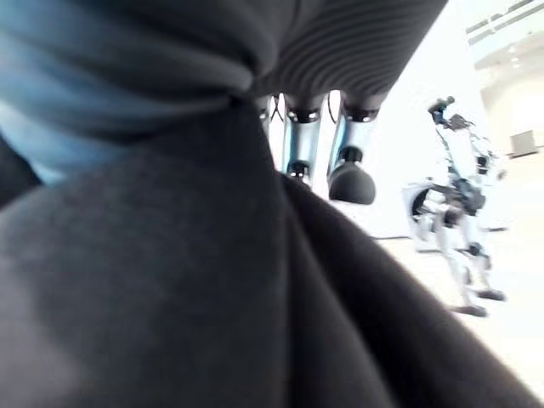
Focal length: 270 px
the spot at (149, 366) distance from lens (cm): 6.3
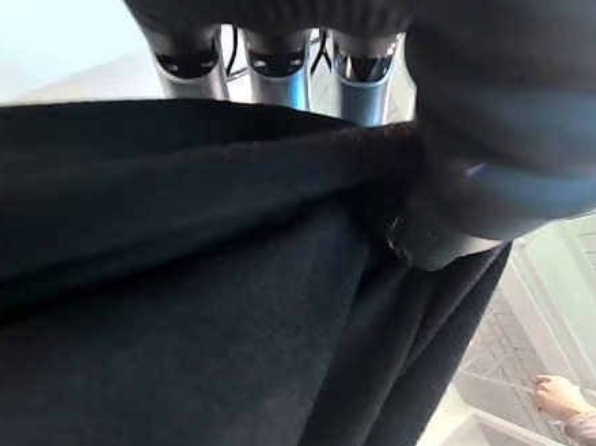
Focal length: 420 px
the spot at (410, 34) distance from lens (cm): 8.0
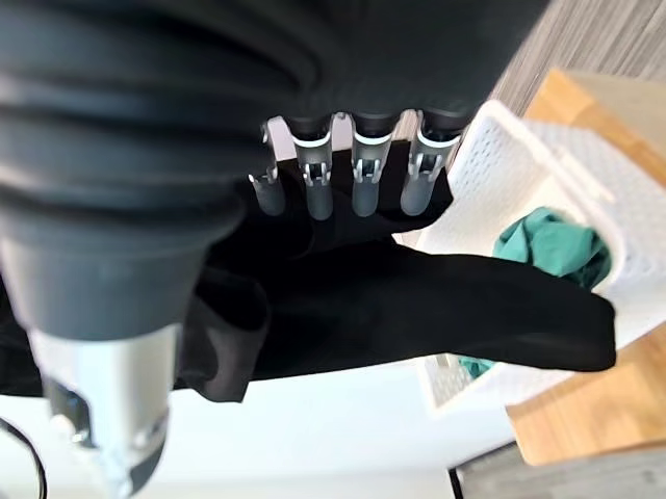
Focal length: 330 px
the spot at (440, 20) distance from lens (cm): 6.7
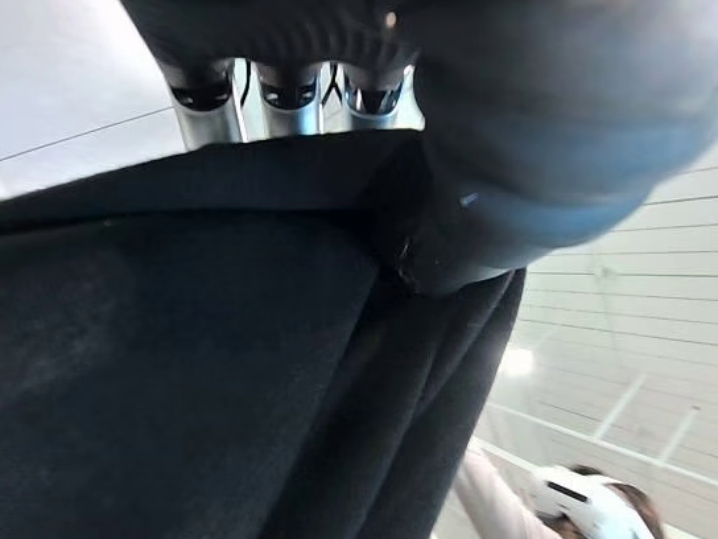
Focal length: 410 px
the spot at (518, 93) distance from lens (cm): 6.2
